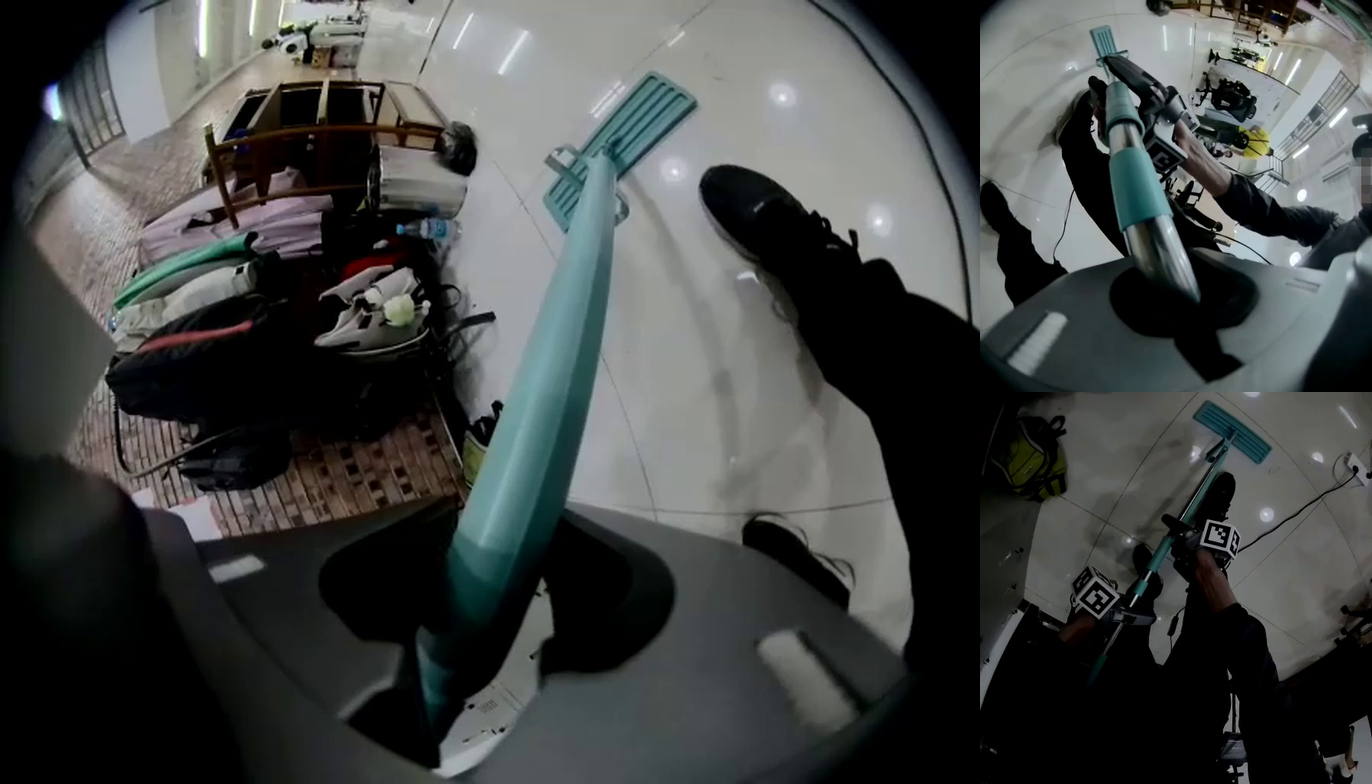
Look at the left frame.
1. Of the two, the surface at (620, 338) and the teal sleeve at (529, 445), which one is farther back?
The surface at (620, 338) is the farther one.
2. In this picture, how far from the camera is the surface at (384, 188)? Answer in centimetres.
I'd estimate 51.1 centimetres.
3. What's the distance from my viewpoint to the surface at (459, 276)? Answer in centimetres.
That's 79.0 centimetres.
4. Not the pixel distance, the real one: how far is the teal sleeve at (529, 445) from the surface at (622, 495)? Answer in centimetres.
roughly 53.8 centimetres
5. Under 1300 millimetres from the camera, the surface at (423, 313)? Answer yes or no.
yes
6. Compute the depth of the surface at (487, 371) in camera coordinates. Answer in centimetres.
It's 81.6 centimetres away.
